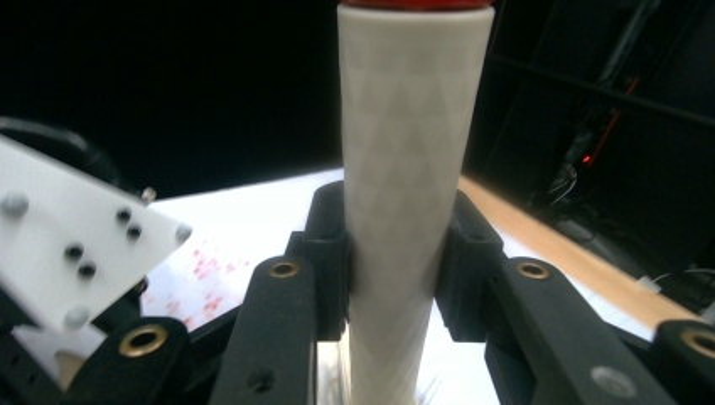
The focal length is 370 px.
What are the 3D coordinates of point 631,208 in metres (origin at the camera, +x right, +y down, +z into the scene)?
(1.177, 0.027, 1.559)

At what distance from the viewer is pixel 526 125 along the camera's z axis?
4.238ft

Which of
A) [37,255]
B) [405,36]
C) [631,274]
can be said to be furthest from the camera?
[631,274]

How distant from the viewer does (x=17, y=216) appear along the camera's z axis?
3.75 inches

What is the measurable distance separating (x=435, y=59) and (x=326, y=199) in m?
0.05

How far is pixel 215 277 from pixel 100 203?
7.62 inches

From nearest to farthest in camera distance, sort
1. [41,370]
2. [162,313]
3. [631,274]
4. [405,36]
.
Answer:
[405,36] → [41,370] → [162,313] → [631,274]

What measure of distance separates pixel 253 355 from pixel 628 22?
6.373 ft

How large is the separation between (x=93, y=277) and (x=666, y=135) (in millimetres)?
1848

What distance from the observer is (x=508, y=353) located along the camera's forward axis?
7.1 cm

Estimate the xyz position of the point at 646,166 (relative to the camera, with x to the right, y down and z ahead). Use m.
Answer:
(1.187, -0.147, 1.489)

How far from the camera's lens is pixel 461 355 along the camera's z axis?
270mm

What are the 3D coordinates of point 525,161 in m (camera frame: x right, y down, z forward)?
(0.640, -0.156, 1.389)

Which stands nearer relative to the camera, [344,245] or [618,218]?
[344,245]

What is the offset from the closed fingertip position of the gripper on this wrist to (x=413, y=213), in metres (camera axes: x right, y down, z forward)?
(0.003, -0.004, -0.039)

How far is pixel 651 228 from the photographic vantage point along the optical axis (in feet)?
4.86

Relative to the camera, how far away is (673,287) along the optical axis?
1.39m

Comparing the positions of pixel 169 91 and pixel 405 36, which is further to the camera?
pixel 169 91

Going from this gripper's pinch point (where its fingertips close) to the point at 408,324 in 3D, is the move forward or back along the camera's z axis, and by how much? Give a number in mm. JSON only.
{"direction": "back", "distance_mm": 20}

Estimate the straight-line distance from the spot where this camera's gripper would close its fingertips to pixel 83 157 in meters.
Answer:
0.12

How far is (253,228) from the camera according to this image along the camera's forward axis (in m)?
0.36

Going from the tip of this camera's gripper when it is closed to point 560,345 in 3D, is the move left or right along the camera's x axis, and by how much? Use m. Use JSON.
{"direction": "right", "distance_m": 0.021}

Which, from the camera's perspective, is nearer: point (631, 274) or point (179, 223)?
point (179, 223)

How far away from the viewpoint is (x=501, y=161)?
52.19 inches

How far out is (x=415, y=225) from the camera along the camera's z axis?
7.5 centimetres

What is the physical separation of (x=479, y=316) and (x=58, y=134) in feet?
0.53

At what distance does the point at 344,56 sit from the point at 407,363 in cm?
8.3
